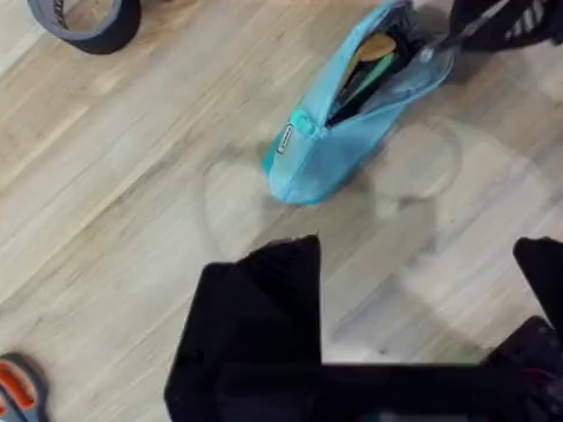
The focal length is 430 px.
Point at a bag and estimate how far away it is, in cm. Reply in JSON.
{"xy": [343, 129], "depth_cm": 38.9}
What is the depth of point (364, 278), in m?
0.497
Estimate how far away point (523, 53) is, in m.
0.484
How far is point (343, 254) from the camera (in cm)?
49.4
